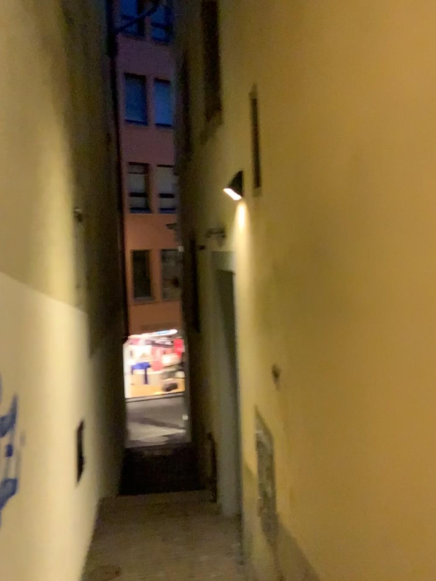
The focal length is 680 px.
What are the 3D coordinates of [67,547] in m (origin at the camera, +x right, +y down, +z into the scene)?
(-0.96, 1.63, 4.50)

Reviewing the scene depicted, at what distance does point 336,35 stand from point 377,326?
3.08 feet

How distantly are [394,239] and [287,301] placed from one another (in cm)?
143

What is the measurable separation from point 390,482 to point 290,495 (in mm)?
1504

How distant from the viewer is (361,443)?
215 centimetres

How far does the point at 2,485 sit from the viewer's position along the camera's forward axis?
2866mm

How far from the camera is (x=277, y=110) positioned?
294 cm

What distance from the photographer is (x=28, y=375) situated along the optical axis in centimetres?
341

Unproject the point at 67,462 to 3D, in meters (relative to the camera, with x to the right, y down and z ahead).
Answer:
(-0.95, 1.09, 4.43)

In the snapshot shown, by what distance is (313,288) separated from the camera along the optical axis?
282 cm

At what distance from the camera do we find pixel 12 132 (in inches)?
128

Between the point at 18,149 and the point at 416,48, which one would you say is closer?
the point at 416,48

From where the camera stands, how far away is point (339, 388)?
233 cm

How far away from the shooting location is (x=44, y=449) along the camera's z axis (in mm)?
3843

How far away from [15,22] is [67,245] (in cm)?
201

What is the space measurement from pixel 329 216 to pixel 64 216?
9.80ft

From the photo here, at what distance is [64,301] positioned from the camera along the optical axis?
15.3ft

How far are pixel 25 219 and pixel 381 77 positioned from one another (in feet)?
7.01

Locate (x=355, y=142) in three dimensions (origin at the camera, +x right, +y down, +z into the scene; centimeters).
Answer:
(41, -45, 202)
